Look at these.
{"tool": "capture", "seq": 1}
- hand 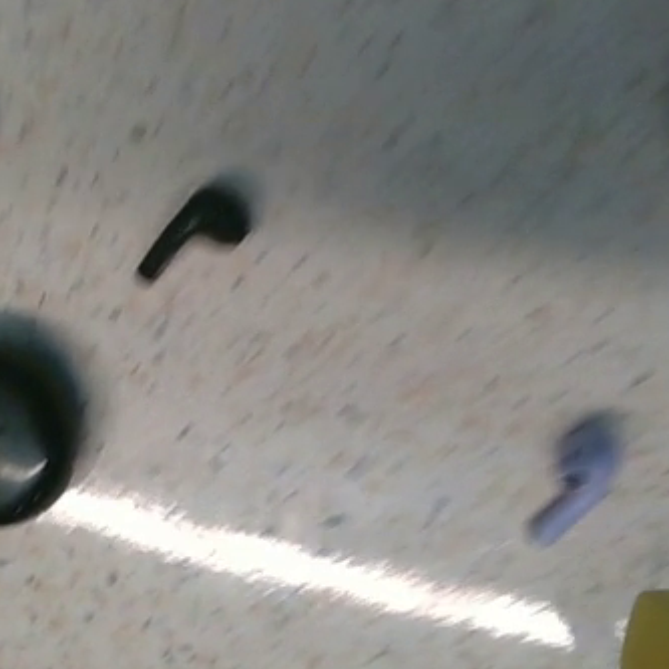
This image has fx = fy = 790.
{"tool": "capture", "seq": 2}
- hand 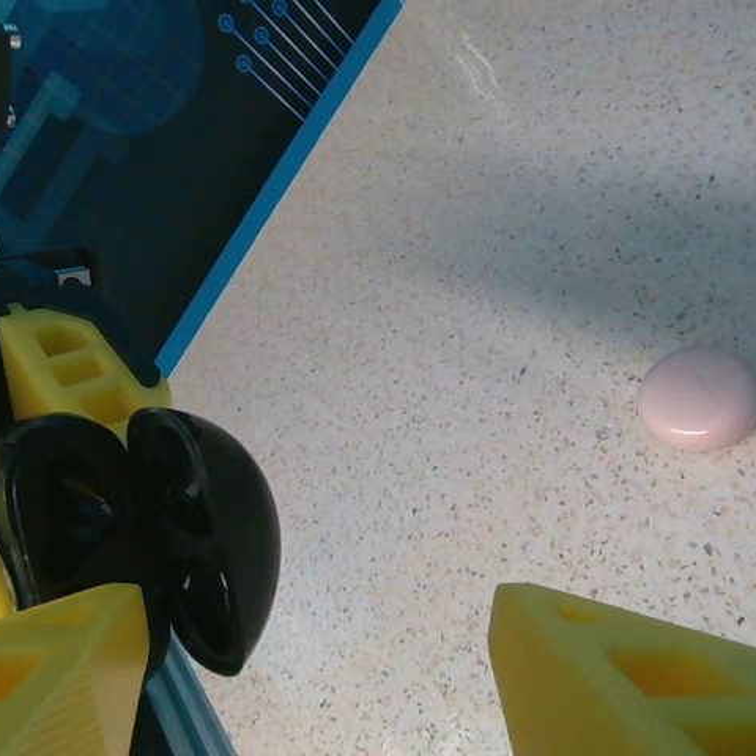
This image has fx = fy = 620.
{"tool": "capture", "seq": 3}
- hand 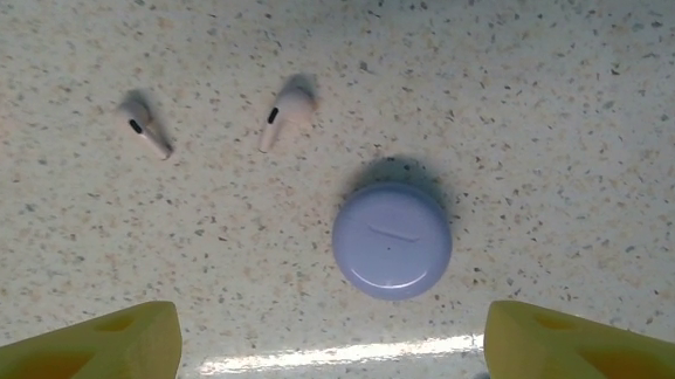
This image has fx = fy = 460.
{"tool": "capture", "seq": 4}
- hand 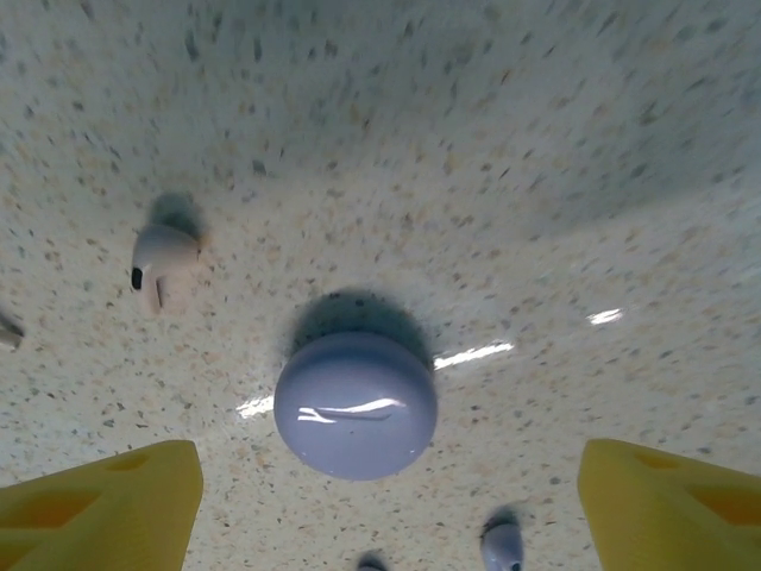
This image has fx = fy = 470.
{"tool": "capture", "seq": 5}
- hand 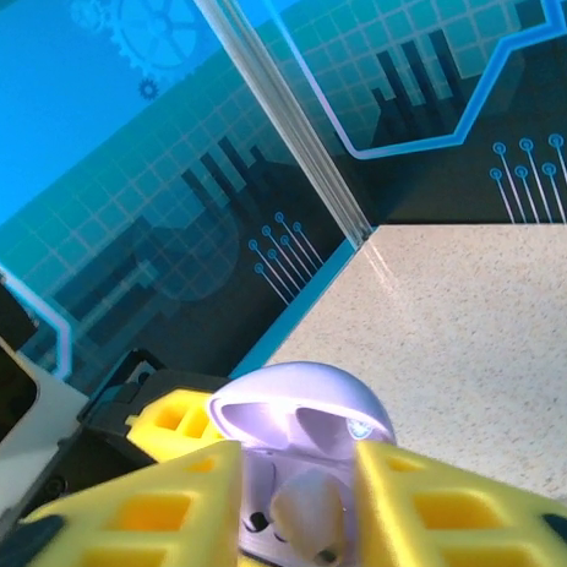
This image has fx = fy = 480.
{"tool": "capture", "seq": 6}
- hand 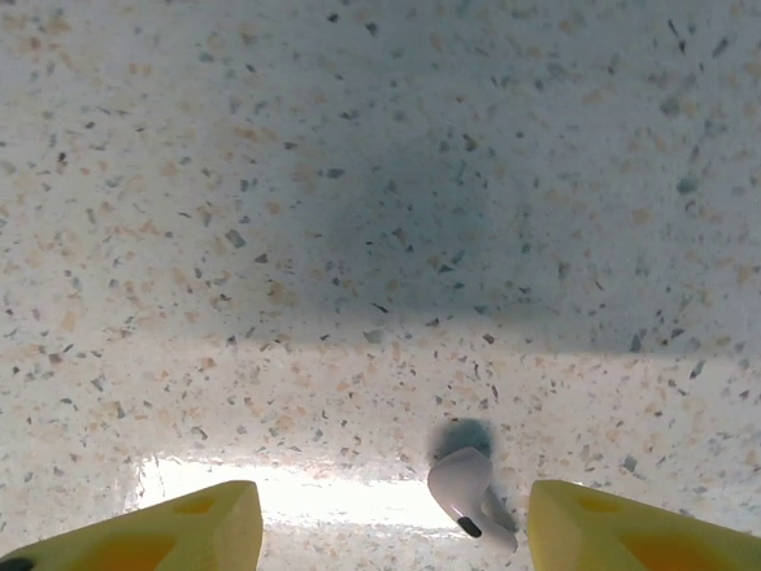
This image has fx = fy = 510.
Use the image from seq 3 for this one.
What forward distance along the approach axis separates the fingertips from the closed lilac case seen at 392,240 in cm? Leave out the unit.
8
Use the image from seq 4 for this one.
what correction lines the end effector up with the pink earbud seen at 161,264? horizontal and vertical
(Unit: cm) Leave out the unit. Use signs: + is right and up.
-6, 2
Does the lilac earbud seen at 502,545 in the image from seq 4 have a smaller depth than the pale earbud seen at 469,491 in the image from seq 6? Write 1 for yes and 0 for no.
0
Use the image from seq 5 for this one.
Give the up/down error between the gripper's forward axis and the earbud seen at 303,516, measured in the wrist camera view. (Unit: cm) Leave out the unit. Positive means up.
-1
